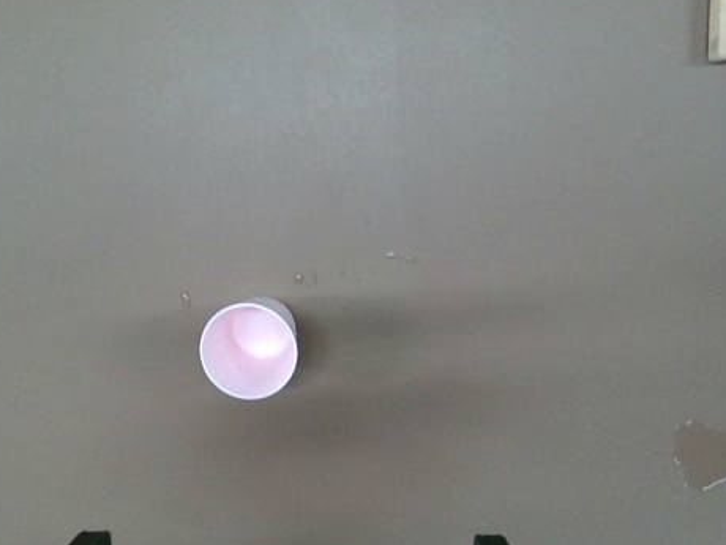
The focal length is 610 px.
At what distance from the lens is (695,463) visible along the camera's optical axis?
1.876ft

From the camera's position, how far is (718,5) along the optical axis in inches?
20.10

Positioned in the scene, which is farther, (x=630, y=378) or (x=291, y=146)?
(x=630, y=378)

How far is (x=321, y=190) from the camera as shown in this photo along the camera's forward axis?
527mm

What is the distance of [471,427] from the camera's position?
1.842ft

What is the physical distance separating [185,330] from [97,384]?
10.0 cm

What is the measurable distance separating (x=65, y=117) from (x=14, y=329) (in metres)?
0.20

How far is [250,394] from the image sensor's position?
46.8 centimetres

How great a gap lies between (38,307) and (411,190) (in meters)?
0.35

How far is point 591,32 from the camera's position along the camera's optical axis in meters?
0.51

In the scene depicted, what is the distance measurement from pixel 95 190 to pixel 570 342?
43.7 cm

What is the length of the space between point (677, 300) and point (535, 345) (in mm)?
129

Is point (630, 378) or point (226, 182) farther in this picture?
point (630, 378)

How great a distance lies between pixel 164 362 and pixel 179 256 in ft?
0.32

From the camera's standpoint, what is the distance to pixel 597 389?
0.56 metres

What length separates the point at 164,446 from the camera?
21.95 inches

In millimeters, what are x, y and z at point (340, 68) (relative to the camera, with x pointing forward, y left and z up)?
(513, 20, 166)

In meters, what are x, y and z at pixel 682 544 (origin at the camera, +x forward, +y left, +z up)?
(0.584, -0.309, -0.263)

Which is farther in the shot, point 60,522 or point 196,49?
point 60,522

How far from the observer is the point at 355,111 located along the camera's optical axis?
518mm

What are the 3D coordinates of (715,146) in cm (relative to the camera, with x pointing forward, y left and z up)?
(53.0, -29.4, 10.4)
